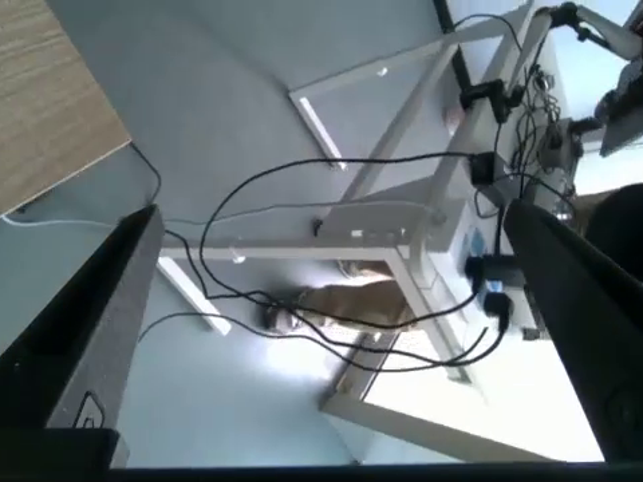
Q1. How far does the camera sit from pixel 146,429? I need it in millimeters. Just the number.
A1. 1111

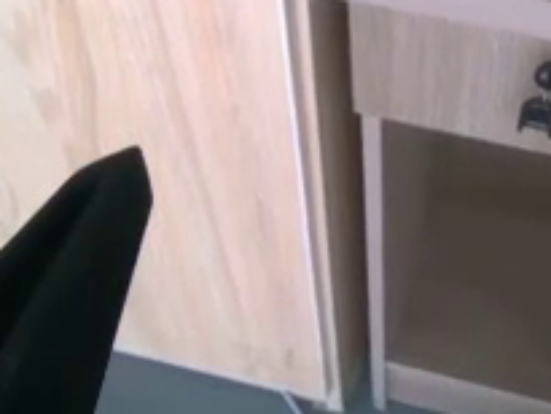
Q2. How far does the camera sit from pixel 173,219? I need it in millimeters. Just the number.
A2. 813

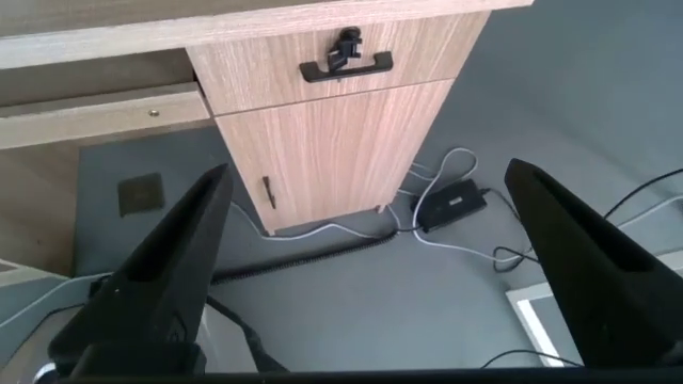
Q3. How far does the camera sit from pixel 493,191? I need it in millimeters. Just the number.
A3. 1100

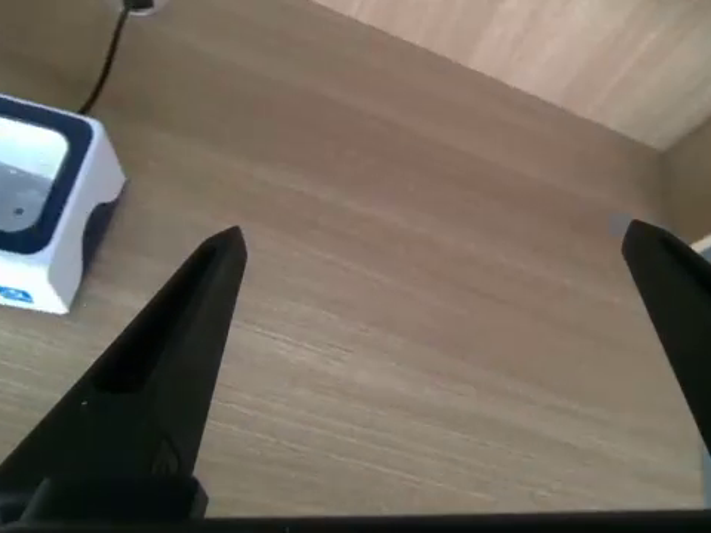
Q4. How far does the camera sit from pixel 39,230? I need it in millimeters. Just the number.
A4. 289

